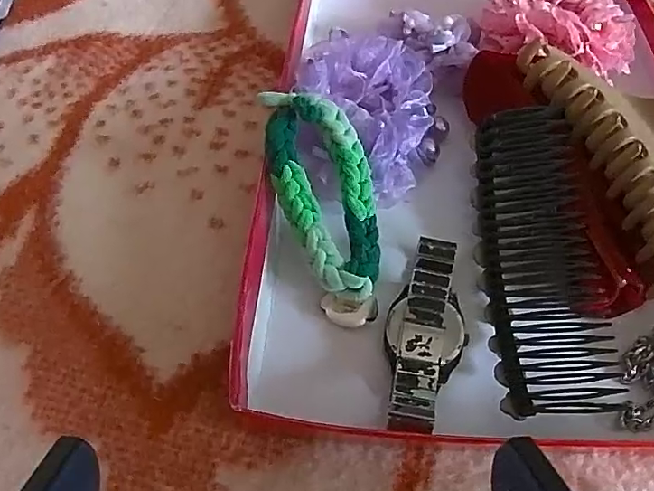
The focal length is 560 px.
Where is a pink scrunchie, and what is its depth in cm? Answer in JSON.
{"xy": [561, 22], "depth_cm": 23.1}
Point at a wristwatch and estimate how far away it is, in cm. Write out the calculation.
Position in the image: (425, 338)
Edges: (384, 335), (467, 335)
Span in pixels = 467 - 384 = 83 px
Actual span ≈ 3.1 cm
Depth = focal length * actual span / span in pixels = 560 * 3.1 / 83 = 20.9 cm
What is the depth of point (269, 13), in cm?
30.2
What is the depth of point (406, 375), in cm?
18.8
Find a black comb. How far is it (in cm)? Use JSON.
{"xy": [538, 261], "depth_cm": 20.2}
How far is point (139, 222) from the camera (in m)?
0.237
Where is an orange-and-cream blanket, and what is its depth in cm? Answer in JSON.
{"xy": [105, 261], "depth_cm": 22.8}
